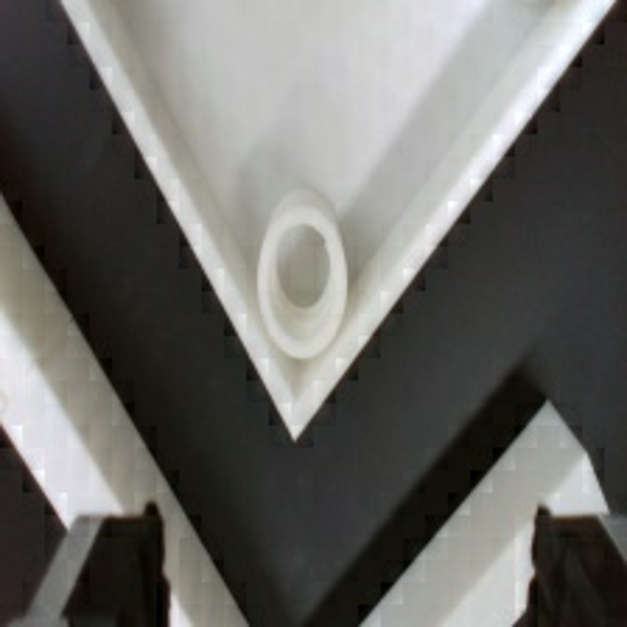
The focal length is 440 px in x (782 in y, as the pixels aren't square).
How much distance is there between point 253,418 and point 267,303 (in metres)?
0.050

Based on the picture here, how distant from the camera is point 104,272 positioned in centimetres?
18.4

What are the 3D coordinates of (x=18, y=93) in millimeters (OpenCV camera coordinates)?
(-116, -47, 171)

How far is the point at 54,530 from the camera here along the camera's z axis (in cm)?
20.4

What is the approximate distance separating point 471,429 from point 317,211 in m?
0.099

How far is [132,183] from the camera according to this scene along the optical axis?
0.179 metres

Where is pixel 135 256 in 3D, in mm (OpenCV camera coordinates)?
(-75, -12, 183)

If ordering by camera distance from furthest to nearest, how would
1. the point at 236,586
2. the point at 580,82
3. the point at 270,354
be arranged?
the point at 236,586 > the point at 580,82 > the point at 270,354

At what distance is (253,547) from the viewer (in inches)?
8.18

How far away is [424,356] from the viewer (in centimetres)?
19.6

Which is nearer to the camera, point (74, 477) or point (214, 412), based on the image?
point (74, 477)

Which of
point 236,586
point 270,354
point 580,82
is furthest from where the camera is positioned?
point 236,586

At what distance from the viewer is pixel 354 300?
172 mm

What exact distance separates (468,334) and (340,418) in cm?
6.1

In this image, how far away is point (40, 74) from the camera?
0.170 meters

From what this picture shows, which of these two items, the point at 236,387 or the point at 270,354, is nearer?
the point at 270,354

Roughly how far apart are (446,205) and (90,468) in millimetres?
144

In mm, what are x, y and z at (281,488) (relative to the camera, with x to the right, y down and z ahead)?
(-17, 47, 203)

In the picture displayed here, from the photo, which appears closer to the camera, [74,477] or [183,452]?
[74,477]

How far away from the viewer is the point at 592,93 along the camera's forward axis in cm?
18.2

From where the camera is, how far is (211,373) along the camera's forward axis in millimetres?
193

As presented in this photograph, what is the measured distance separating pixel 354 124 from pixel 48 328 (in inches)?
5.01

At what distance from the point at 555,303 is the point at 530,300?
1.1cm
